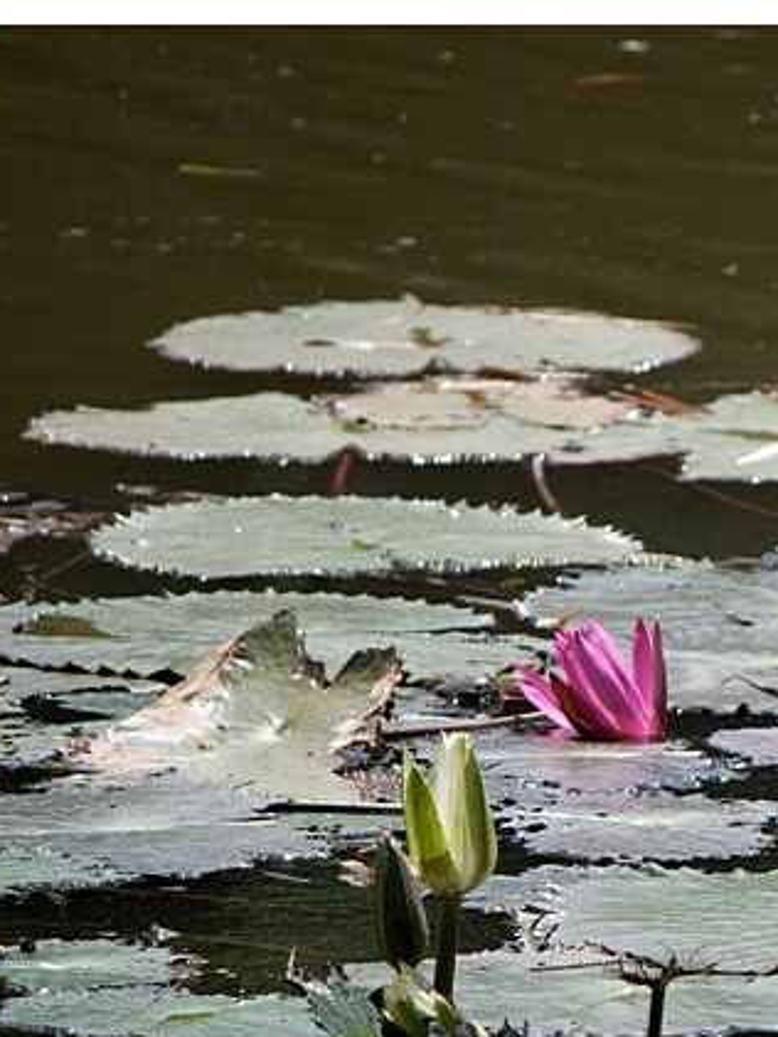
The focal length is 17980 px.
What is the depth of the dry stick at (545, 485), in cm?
1088.4
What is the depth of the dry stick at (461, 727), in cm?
1026.0
